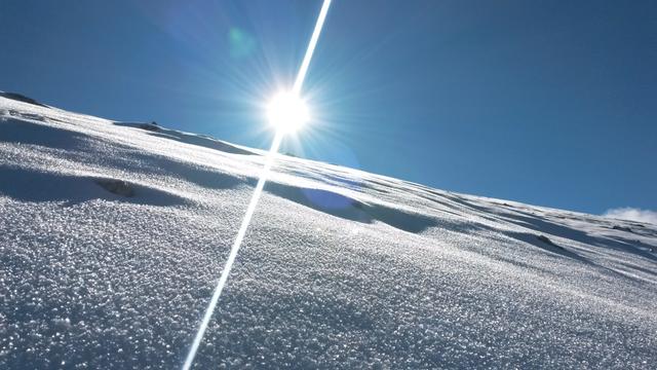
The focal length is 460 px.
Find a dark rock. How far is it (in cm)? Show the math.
Location: (116, 187)
Edges: (95, 180), (133, 192)
Size in the image = sqrt((133 - 95)^2 + (192 - 180)^2) = 40 px
Actual size ≈ 22.0 cm
Distance from the camera = focal length * actual size / size in the image = 460 * 22.0 / 40 = 253.0 cm
